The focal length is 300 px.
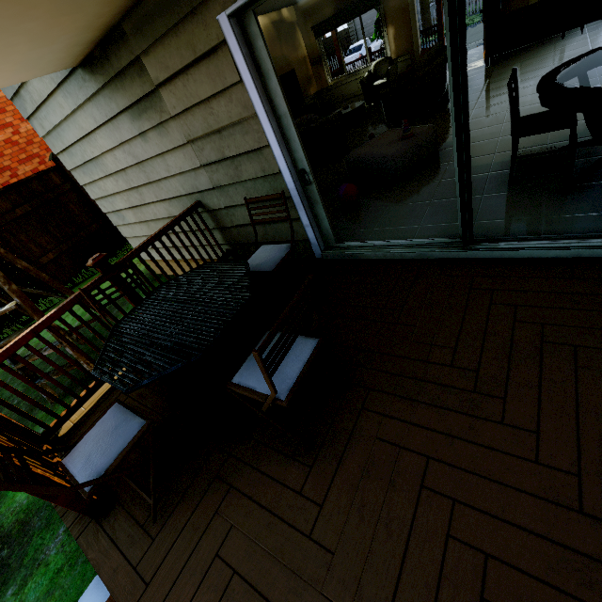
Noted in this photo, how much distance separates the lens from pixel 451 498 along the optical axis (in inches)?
54.2

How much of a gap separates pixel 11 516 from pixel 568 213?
18.2ft

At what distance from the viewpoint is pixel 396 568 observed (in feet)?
4.18

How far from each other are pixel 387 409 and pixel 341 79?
10.4m

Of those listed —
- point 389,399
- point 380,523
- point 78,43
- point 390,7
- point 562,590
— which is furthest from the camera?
point 390,7

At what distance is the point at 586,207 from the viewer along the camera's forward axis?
94.8 inches

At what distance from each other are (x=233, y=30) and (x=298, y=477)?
3016 millimetres

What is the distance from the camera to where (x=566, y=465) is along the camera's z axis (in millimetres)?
1313

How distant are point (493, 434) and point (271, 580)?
127 cm

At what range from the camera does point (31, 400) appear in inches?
102

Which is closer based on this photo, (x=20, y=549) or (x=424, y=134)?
(x=20, y=549)

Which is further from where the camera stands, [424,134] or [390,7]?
[390,7]

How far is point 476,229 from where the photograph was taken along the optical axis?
272 cm

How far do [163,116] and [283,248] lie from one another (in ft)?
6.18

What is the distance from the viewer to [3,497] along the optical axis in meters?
3.01

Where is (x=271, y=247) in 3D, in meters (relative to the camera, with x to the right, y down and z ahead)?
(-0.28, -0.50, 2.83)

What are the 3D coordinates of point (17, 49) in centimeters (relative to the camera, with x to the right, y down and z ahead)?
(-203, -180, 215)

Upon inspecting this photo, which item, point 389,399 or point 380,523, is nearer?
point 380,523

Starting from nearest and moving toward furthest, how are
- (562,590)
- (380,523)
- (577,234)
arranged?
(562,590), (380,523), (577,234)

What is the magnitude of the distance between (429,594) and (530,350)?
132cm

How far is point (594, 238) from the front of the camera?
6.82 feet

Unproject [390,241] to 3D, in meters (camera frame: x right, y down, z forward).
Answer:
(0.87, -0.58, 2.91)

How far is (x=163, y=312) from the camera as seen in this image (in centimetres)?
216
